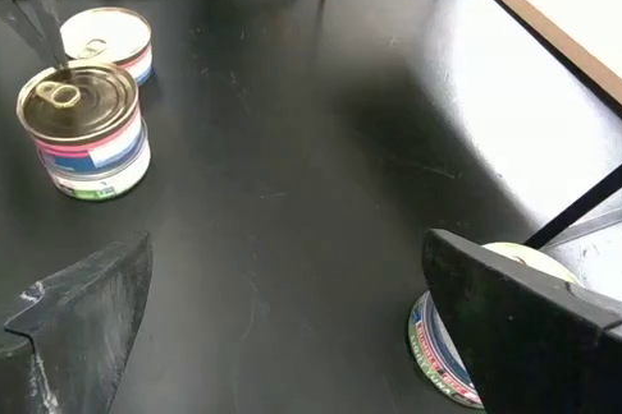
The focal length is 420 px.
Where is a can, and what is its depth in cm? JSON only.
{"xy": [108, 32], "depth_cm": 40.3}
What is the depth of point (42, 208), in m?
0.34
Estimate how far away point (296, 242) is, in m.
0.34
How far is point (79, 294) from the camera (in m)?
0.07
